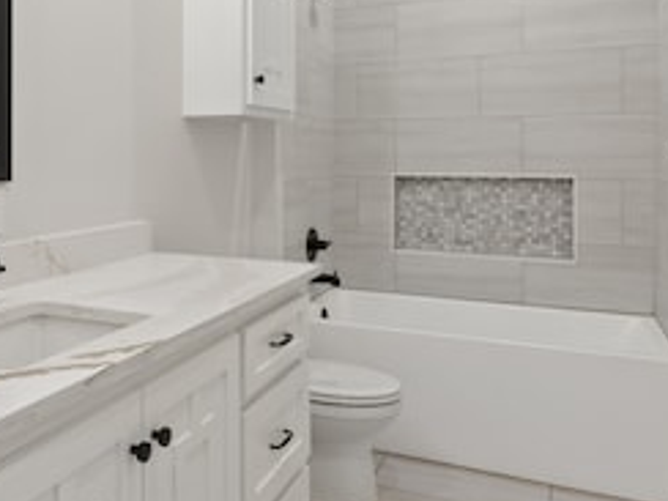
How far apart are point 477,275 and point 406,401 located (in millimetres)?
907

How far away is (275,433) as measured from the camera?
1689mm

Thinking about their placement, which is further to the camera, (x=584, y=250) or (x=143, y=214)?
(x=584, y=250)

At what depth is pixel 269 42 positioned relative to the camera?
2295mm

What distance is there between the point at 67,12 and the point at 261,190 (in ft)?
4.11

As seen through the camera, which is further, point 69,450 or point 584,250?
point 584,250

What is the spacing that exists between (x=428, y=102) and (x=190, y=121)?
161 centimetres

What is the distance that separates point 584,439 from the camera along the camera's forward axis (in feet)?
8.88

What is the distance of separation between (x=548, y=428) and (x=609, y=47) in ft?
5.46

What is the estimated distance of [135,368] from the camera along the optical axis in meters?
1.02

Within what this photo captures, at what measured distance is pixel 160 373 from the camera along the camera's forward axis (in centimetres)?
113

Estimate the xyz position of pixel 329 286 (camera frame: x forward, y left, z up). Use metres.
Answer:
(3.53, 0.05, -0.16)

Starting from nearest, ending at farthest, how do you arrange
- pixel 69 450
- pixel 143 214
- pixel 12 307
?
pixel 69 450 < pixel 12 307 < pixel 143 214

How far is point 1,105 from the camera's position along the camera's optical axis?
4.68 ft

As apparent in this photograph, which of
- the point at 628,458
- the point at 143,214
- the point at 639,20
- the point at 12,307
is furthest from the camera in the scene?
the point at 639,20

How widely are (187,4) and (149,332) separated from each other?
136cm

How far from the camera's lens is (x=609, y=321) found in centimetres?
328

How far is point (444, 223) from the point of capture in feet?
11.7

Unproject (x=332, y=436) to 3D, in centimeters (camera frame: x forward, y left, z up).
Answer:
(240, 3, -60)

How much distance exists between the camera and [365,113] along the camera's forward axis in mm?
3618

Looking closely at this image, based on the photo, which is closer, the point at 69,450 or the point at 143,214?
the point at 69,450

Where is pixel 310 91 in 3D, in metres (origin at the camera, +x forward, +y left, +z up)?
(3.30, 0.13, 0.77)

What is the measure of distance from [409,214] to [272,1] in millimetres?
1576
